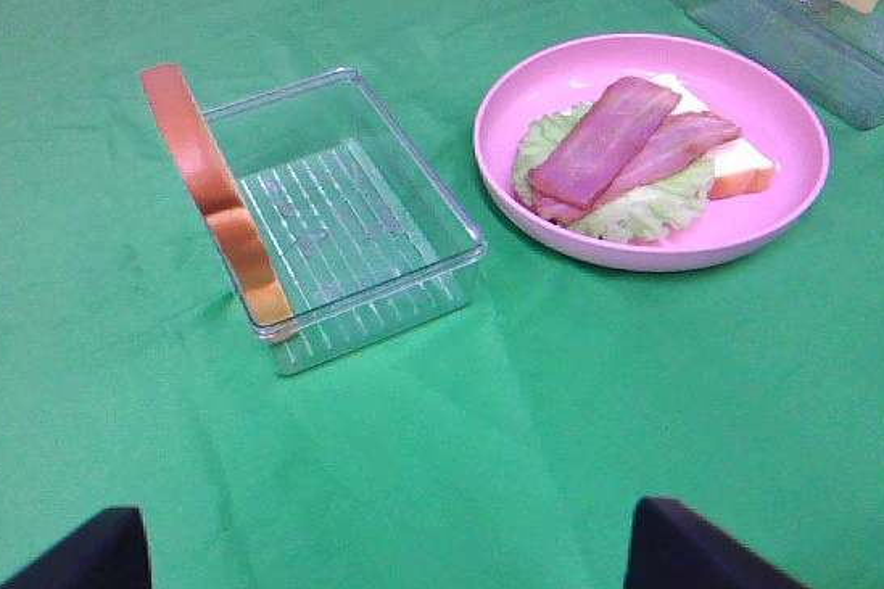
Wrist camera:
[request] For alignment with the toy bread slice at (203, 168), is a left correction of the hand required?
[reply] Yes.
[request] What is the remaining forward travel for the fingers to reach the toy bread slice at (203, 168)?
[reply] Still 268mm.
